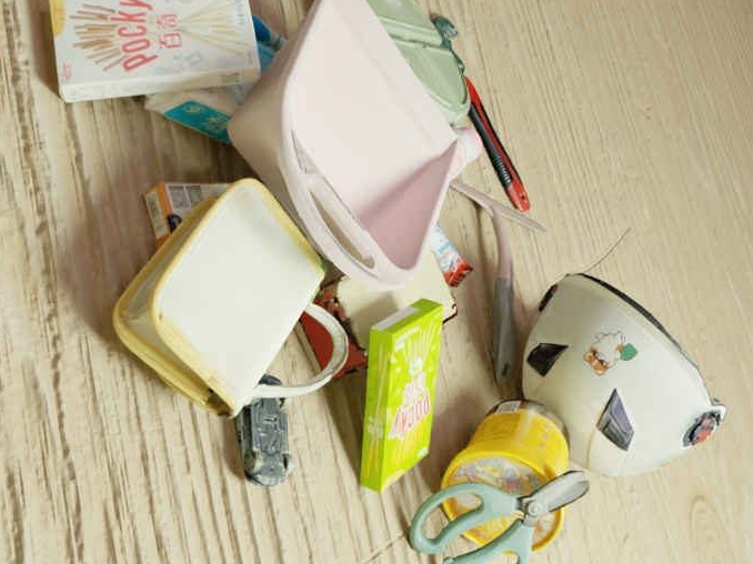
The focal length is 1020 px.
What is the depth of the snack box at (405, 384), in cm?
90.4
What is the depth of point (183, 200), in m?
0.86
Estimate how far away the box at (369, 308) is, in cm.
95.4
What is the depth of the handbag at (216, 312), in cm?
80.1
